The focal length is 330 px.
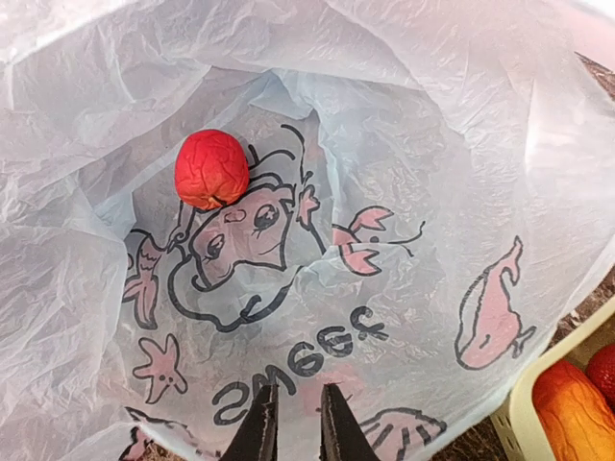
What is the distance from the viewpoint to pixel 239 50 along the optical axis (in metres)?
0.218

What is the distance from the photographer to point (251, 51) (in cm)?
21.9

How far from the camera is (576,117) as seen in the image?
176mm

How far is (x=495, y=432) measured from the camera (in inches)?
5.47

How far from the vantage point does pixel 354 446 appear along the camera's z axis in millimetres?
61
